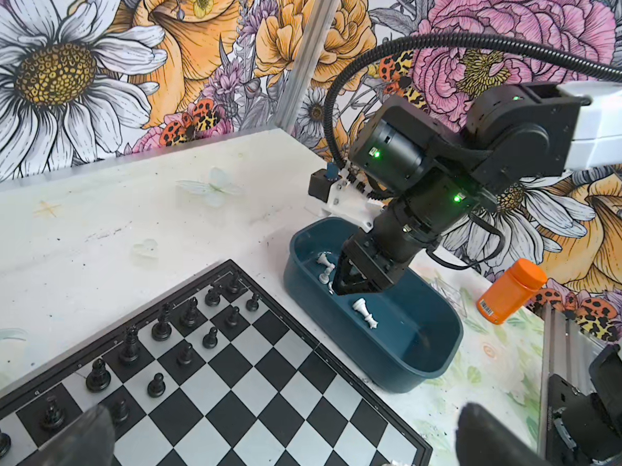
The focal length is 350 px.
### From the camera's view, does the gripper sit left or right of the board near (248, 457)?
right

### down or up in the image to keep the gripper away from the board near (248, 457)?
up

